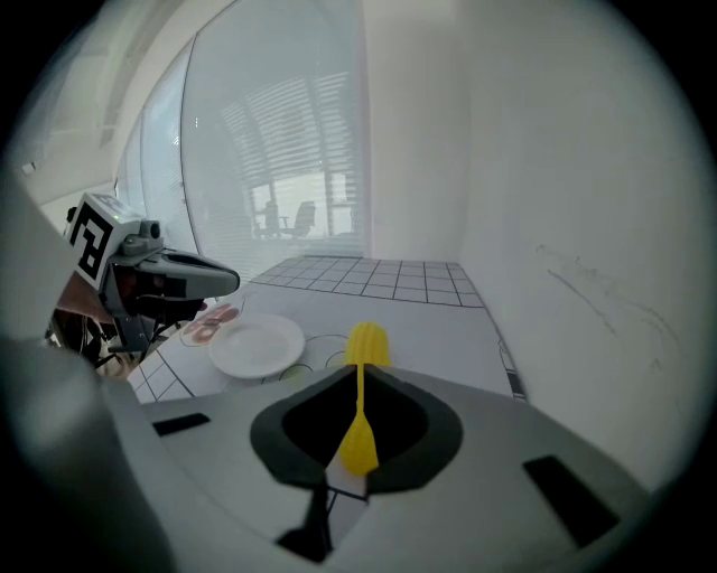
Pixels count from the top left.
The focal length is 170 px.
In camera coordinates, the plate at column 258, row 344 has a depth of 23.1 centimeters.
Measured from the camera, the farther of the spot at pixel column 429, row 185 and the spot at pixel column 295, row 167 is the spot at pixel column 295, row 167.
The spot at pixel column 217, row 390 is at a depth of 16.0 centimeters.
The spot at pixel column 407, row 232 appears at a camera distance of 47.0 centimeters.
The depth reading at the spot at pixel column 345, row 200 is 50.3 centimeters.
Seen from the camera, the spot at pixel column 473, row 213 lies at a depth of 35.5 centimeters.
